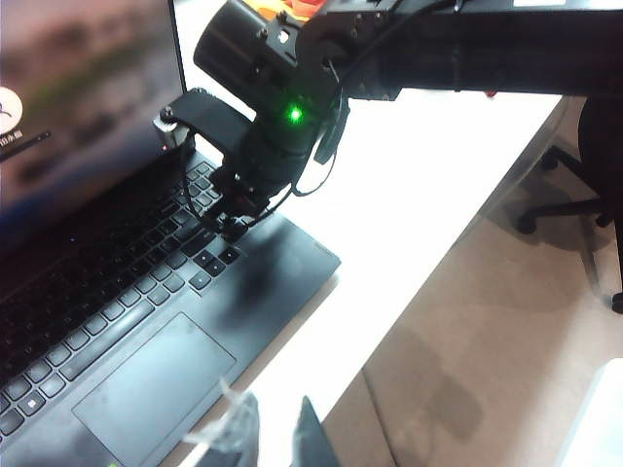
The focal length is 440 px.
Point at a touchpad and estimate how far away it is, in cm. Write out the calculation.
Position in the image: (156, 389)
Opposite edges: (127, 360), (184, 417)
Apparent size = √((184 − 127)² + (417 − 360)²) = 81 px
True size ≈ 7.4 cm
Distance from the camera = focal length × true size / apparent size = 440 × 7.4 / 81 = 40.2 cm
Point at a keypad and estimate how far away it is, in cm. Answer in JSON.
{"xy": [209, 248], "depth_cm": 48.1}
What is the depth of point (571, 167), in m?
1.716
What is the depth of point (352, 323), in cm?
48.2
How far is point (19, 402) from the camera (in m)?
0.370
